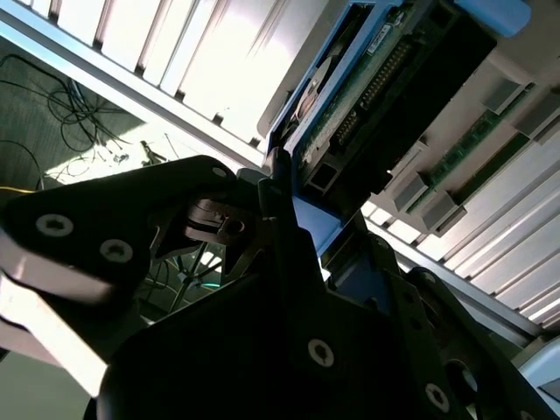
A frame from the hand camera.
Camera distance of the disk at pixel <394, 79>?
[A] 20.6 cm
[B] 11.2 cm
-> [B] 11.2 cm
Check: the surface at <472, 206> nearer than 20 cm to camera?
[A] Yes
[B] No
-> [B] No
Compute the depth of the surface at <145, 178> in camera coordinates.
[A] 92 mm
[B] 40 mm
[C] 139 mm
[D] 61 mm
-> [A] 92 mm
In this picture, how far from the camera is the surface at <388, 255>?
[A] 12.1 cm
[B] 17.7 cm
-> [A] 12.1 cm
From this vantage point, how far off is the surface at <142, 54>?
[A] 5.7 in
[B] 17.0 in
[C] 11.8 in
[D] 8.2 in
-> [C] 11.8 in
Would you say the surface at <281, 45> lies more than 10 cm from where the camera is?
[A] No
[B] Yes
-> [B] Yes
